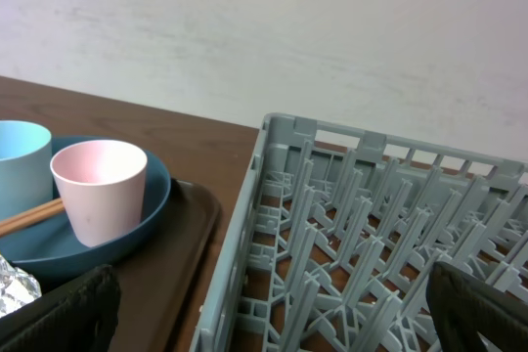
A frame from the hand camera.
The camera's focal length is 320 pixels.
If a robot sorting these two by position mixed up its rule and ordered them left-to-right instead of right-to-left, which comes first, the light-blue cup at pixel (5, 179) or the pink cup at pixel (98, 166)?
The light-blue cup
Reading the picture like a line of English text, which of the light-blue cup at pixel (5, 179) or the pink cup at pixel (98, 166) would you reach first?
The light-blue cup
